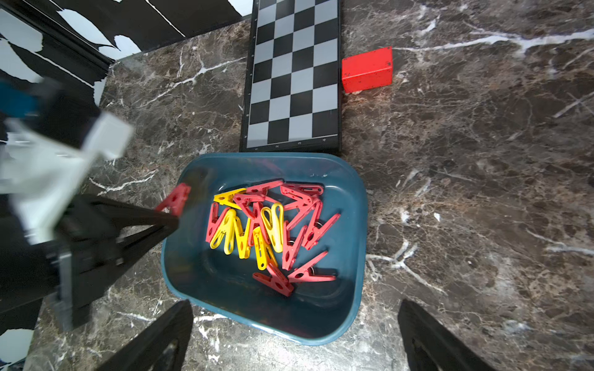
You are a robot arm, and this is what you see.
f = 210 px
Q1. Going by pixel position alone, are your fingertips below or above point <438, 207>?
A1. below

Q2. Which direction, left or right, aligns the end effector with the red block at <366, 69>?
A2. right

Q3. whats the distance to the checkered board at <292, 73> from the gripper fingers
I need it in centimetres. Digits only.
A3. 28.1

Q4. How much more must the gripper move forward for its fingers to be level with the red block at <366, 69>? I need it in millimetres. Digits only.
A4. 225

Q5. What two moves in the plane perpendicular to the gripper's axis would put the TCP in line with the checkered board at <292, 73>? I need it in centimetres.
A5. left: 0.4, up: 9.4

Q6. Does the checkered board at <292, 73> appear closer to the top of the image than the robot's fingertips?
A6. yes

